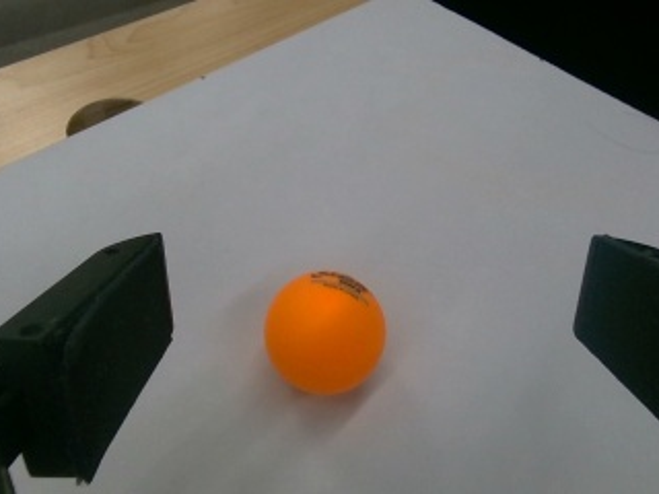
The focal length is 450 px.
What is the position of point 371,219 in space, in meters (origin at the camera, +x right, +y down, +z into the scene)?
(0.019, -0.013, 0.208)

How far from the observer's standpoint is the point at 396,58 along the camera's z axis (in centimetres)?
28.8

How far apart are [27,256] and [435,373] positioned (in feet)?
0.541

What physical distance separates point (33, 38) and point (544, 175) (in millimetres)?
1667

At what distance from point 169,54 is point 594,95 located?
28.2cm

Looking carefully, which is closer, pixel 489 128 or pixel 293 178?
pixel 293 178

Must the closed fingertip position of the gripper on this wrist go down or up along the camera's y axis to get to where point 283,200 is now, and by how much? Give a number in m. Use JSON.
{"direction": "up", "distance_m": 0.023}

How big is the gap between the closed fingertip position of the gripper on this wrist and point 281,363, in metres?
0.052

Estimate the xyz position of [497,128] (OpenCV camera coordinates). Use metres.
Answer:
(0.098, -0.069, 0.261)

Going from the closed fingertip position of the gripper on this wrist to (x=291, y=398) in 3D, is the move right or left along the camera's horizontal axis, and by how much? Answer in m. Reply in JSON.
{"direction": "left", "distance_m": 0.022}

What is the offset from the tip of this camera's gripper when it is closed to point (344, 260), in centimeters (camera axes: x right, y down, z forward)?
(-0.2, 0.4, 8.1)

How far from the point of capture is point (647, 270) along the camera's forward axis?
8.1cm

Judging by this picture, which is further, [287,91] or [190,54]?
[190,54]

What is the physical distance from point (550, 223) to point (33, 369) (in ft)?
0.731

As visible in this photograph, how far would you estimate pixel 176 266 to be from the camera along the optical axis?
0.591ft

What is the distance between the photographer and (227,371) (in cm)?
15.8

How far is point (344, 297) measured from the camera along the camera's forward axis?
139 mm

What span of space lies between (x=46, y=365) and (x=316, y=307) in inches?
3.33

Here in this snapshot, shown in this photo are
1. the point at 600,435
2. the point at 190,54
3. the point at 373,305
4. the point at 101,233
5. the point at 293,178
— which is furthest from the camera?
the point at 190,54

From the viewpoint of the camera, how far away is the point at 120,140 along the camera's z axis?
216 millimetres

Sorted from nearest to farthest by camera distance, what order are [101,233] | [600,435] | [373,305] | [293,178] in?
1. [373,305]
2. [600,435]
3. [101,233]
4. [293,178]

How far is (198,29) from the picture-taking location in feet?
1.043

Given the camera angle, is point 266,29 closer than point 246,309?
No

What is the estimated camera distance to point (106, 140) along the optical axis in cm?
21.5

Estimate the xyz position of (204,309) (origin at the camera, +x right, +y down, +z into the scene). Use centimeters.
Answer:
(-4.8, 2.4, 17.1)

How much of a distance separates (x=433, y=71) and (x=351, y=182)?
11.8cm

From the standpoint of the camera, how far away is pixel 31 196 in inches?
7.49
